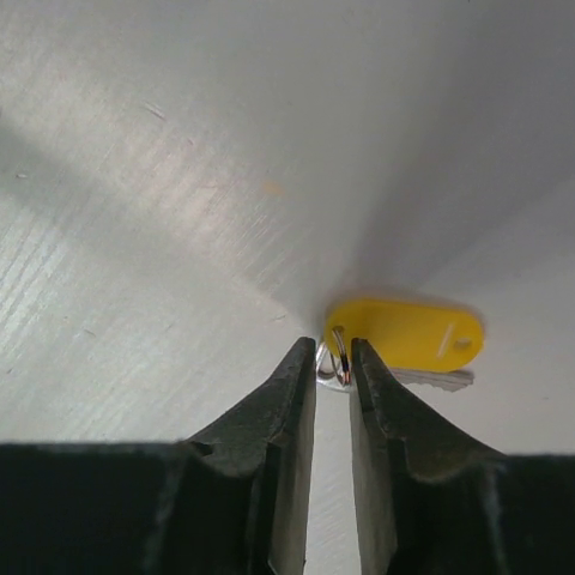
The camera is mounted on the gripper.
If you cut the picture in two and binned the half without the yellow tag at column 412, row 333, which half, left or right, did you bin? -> left
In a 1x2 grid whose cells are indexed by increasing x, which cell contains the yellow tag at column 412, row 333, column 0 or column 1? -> column 1
